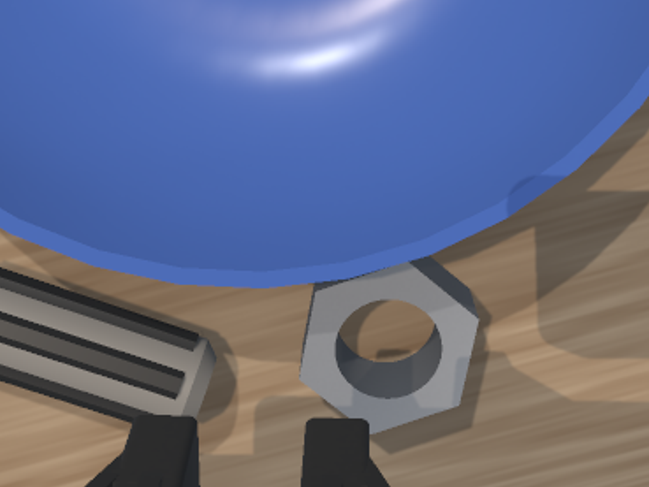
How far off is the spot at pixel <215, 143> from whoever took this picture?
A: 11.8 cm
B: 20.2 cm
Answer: B
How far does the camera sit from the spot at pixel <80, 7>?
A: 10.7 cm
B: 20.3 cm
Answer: B
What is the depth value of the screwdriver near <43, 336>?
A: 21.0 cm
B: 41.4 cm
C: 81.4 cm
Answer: A
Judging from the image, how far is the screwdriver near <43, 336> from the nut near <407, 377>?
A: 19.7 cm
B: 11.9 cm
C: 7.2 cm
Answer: C
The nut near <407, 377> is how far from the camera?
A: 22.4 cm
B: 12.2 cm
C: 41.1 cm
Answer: A
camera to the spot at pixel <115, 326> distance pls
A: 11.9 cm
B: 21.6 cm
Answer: B
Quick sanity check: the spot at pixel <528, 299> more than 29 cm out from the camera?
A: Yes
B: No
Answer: B
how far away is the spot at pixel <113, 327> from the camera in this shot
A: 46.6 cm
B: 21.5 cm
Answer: B
